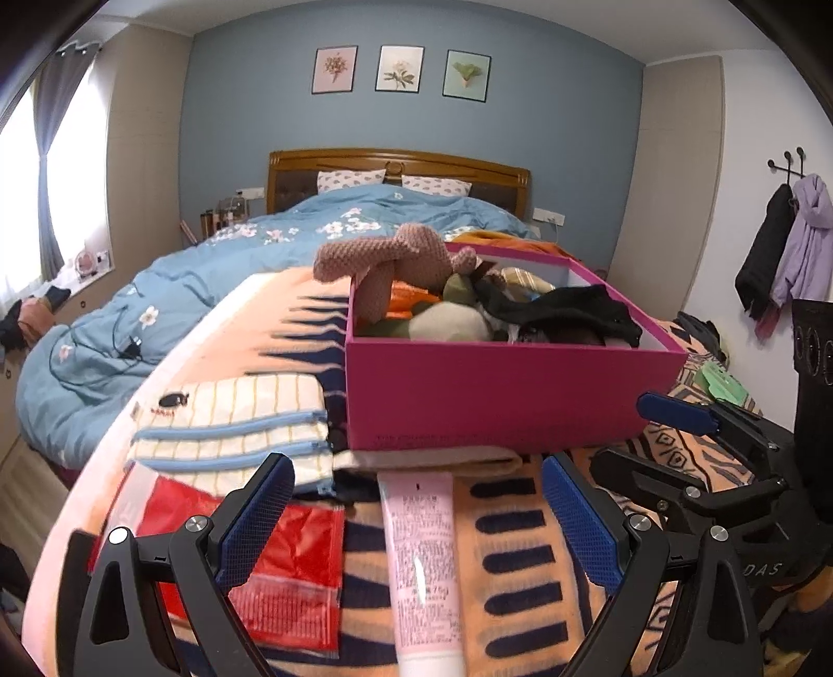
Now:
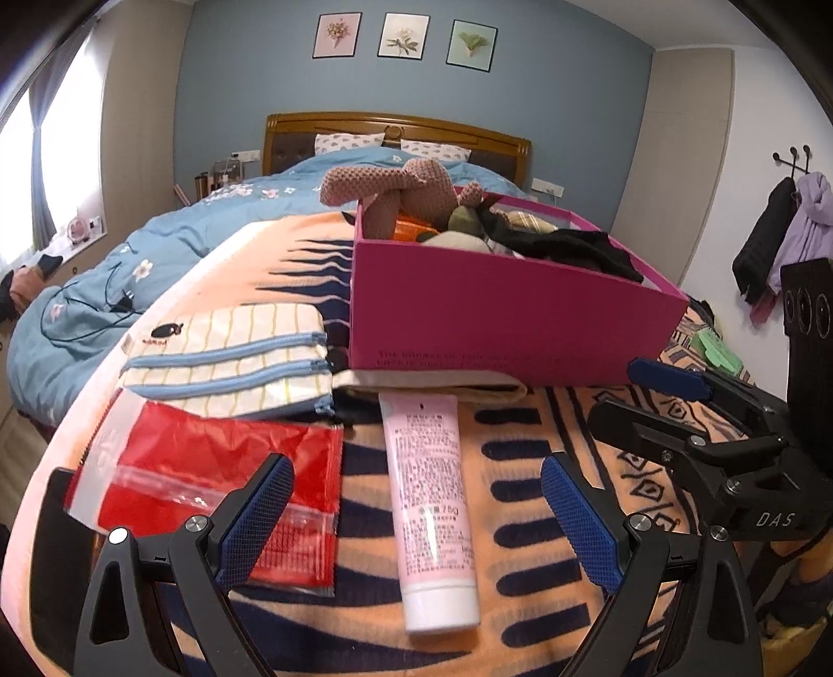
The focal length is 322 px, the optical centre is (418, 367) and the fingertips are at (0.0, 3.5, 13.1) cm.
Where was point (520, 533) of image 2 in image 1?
[511, 601]
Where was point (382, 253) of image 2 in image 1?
[373, 351]
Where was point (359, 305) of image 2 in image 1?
[354, 397]
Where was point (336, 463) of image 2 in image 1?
[338, 542]
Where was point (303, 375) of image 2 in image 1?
[305, 455]
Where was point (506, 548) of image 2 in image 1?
[496, 615]
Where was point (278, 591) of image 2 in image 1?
[288, 653]
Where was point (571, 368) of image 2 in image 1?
[570, 433]
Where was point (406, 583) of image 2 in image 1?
[401, 653]
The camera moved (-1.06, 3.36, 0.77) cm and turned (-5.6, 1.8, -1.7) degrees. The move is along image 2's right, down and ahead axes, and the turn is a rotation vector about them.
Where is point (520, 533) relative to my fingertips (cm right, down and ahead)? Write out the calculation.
Match in image 1: (511, 601)
Lens distortion: too large to triangulate
Depth: about 15.5 cm
Right of the camera: about 5.7 cm
Down from the camera: about 9.2 cm
From the fingertips = (right, down, depth) - fingertips = (5.7, 9.2, 15.5) - (0.0, 3.5, 13.1) = (5.7, 5.7, 2.4) cm
Between the fingers? no
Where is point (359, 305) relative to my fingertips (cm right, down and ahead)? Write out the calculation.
Match in image 1: (354, 397)
Lens distortion: small
Corrected for the turn = (354, 397) rotated by (5.6, -1.8, 1.7) degrees = (343, 363)
Shift in y = 363 - 305 = 58 px
Pixels from centre = 363 - 367 = -4 px
Depth = (focal length * move down - pixels from centre * move ahead) / shift = (322 * 3.36 - (-4) * 0.77) / 58 = (1081.92 - (-3.08)) / 58 = 1085 / 58 = 18.7 cm
Right of the camera: about -3.5 cm
Down from the camera: about -3.7 cm
From the fingertips = (right, down, depth) - fingertips = (-3.5, -3.7, 18.7) - (0.0, 3.5, 13.1) = (-3.5, -7.2, 5.6) cm
Between the fingers? no
